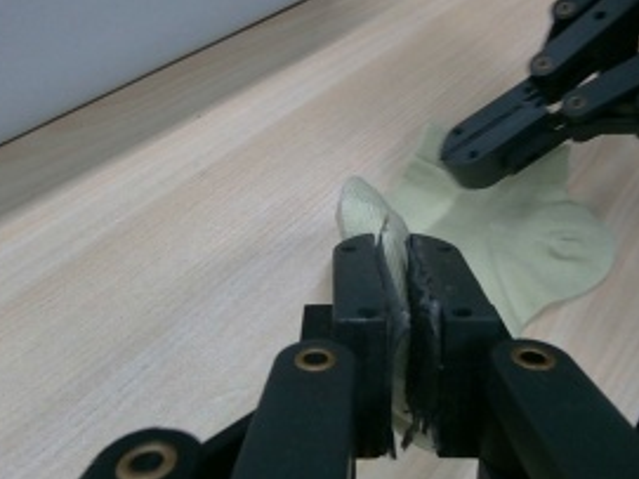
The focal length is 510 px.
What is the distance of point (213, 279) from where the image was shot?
19.0 centimetres

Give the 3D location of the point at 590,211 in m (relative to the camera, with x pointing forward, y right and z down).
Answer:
(0.234, 0.128, -0.013)

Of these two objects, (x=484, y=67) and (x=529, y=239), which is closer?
(x=529, y=239)

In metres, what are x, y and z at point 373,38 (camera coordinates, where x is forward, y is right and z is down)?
(0.274, 0.029, -0.108)

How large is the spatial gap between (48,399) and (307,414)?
133 mm

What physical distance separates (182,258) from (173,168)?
0.04 m

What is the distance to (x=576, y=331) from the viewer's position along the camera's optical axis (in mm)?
200

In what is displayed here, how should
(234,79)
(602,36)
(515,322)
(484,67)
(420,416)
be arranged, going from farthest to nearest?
(484,67) → (234,79) → (515,322) → (602,36) → (420,416)

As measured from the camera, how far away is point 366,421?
79mm

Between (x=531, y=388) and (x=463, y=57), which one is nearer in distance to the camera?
(x=531, y=388)

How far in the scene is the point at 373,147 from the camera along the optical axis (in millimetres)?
235

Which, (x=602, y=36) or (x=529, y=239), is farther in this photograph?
(x=529, y=239)

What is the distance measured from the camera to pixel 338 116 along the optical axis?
241mm

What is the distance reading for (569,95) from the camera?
164 millimetres

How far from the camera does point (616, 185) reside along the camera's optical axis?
245 mm

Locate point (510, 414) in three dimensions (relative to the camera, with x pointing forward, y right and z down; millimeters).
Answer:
(62, 24, 22)

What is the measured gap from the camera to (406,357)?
0.09 metres

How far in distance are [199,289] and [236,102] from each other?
94mm

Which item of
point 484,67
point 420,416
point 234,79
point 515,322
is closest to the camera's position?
point 420,416

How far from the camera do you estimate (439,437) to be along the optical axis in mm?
79

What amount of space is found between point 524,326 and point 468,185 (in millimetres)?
63

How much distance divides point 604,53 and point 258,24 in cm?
16.7

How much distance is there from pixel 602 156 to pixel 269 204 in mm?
174
